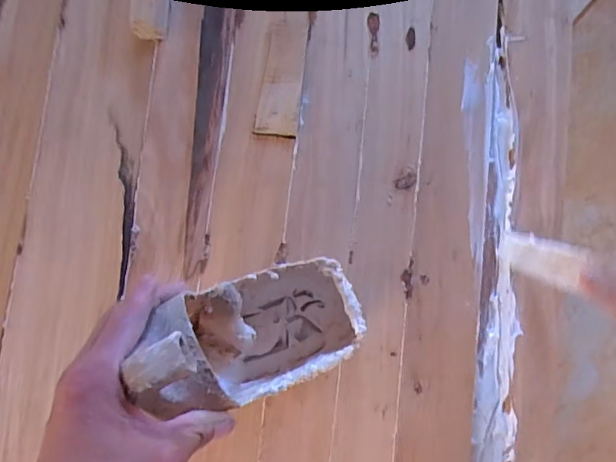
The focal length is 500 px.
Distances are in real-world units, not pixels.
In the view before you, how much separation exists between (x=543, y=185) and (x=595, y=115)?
2.003ft

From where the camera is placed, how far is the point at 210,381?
12.58 inches

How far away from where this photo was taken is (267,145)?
1.708 feet

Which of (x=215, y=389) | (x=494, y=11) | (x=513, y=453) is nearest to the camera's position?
(x=215, y=389)

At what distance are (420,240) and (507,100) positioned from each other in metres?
0.169

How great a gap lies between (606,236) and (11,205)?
0.981 meters

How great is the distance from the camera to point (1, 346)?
20.66 inches

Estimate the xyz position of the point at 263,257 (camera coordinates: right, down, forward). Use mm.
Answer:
(-45, 26, 507)

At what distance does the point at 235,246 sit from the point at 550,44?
1.246ft

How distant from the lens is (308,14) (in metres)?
0.536

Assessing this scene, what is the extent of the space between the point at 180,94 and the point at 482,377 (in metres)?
0.417

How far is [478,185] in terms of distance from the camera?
503mm

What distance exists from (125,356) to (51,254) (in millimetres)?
283

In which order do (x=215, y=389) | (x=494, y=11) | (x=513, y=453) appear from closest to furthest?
(x=215, y=389)
(x=513, y=453)
(x=494, y=11)

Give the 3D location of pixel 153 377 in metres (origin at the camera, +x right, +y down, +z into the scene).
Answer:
(-0.085, 0.081, 0.279)

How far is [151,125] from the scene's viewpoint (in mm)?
534

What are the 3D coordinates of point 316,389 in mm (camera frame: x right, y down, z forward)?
(8, 153, 489)

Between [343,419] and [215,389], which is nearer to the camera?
[215,389]

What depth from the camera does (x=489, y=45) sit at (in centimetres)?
52.0

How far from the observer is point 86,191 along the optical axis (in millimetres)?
529

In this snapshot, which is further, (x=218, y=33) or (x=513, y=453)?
(x=218, y=33)

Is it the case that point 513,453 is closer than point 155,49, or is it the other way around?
point 513,453

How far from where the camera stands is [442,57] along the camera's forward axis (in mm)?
519
